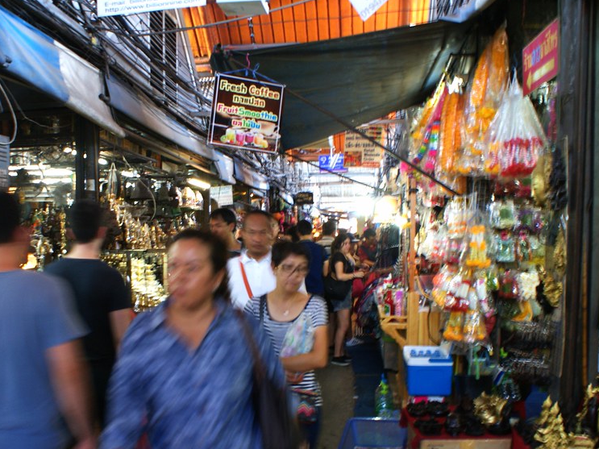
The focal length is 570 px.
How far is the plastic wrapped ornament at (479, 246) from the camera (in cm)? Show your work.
Edges: (478, 224), (478, 268)
True size ≈ 31.5 cm
Size in pixels = 268 − 224 = 44 px
Distance from the camera = focal length × true size / size in pixels = 570 × 31.5 / 44 = 408.1 cm
